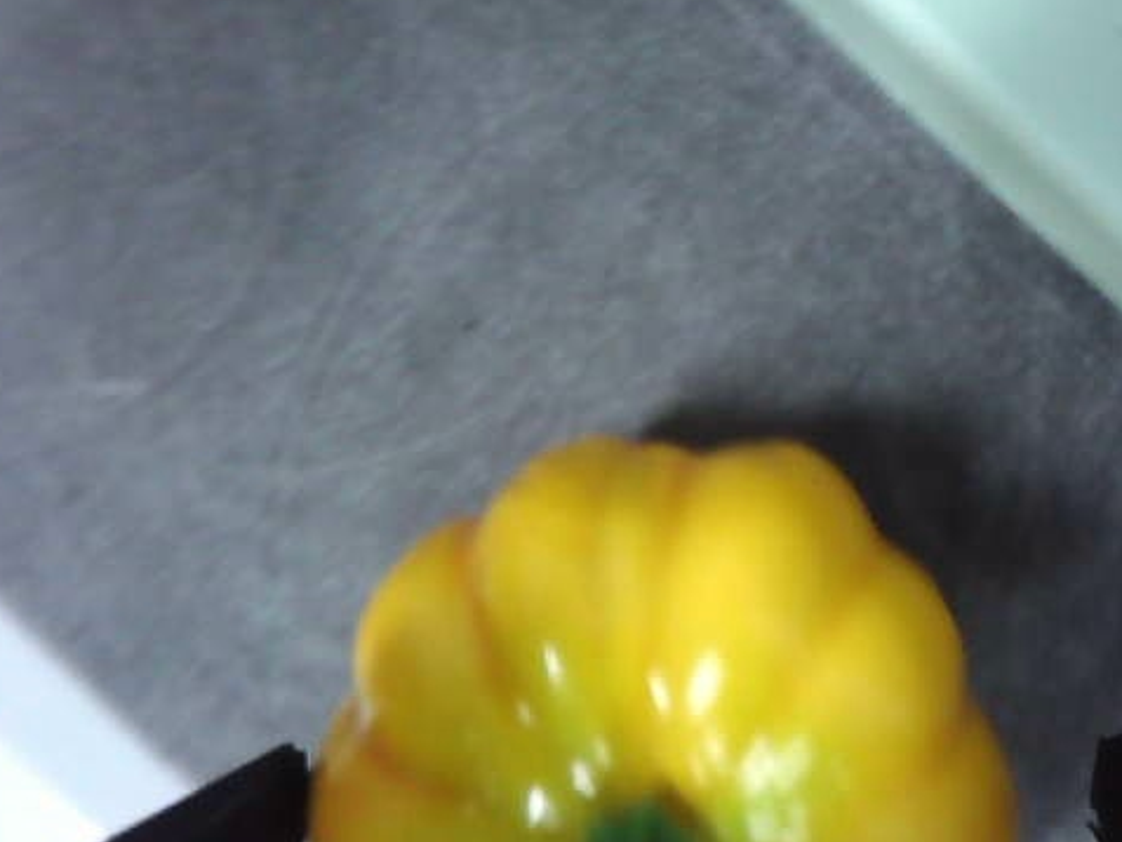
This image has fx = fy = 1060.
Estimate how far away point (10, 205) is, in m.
0.17
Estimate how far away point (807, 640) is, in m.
0.11
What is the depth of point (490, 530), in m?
0.12
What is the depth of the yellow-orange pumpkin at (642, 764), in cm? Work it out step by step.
True size ≈ 7.6 cm
Edge pixels: (318, 764), (1005, 764)
Apparent size = 1005 - 318 = 687 px
Depth = focal length × true size / apparent size = 1060 × 7.6 / 687 = 11.7 cm
